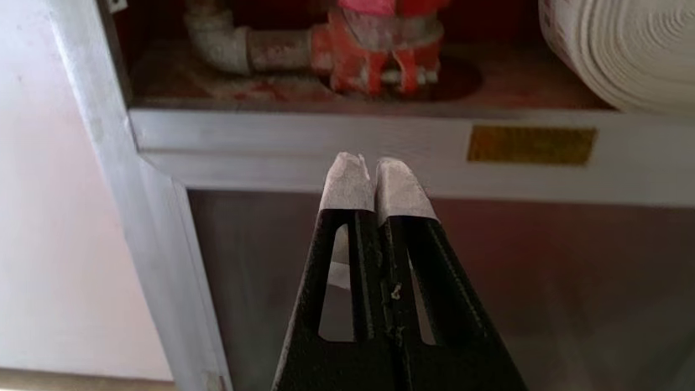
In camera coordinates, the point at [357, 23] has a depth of 0.421 m.
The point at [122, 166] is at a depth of 0.454 m.
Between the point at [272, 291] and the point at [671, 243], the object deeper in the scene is the point at [272, 291].
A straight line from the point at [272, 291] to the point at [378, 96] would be 0.231 m long.
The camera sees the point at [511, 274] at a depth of 0.509 m.
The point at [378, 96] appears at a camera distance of 0.437 m.
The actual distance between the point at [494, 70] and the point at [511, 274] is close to 0.187 m.
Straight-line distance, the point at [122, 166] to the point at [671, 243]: 0.473 m.
